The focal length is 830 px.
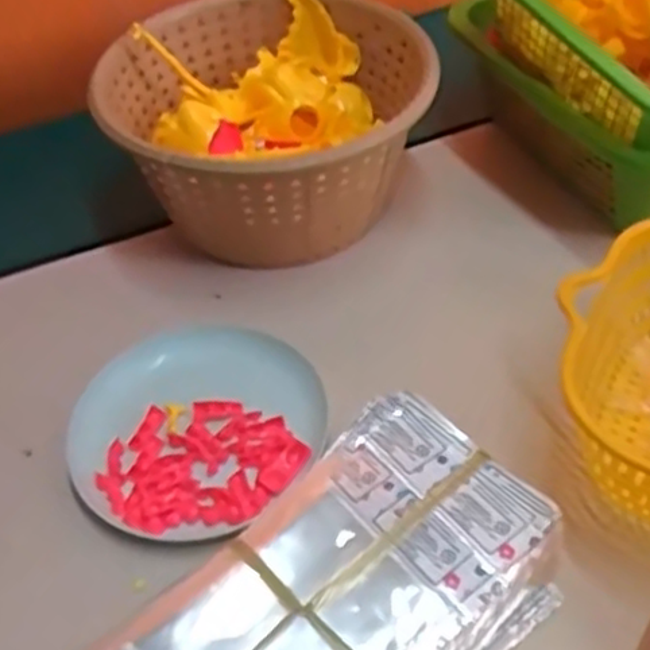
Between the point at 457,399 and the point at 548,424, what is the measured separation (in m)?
0.06

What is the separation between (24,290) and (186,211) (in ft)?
0.44

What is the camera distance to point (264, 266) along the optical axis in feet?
1.91

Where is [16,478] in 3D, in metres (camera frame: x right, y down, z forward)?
(-0.178, 0.088, 0.481)

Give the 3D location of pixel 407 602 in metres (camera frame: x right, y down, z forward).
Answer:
(0.038, 0.126, 0.378)

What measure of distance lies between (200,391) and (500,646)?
0.733ft

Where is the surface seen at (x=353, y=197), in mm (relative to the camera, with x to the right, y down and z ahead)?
(19, -84, 550)

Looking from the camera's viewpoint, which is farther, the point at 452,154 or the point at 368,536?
the point at 452,154

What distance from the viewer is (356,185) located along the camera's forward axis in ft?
1.77

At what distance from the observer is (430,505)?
16.16 inches

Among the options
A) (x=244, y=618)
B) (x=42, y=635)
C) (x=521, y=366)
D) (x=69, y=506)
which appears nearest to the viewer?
(x=244, y=618)

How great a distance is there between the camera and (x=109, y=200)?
66.4 centimetres

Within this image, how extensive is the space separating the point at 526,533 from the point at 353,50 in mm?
388

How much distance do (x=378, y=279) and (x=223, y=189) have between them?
127 millimetres

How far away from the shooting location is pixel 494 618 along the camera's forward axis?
15.34 inches

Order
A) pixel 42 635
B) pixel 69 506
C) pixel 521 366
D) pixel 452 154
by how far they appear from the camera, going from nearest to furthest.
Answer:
pixel 42 635 < pixel 69 506 < pixel 521 366 < pixel 452 154

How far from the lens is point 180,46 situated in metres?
0.64

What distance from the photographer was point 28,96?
2.539 ft

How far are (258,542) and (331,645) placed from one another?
0.06 m

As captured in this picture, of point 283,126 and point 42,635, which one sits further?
point 283,126

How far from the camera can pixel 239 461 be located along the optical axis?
47.5cm

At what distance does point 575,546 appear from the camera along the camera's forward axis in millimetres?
431

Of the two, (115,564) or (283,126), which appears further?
(283,126)
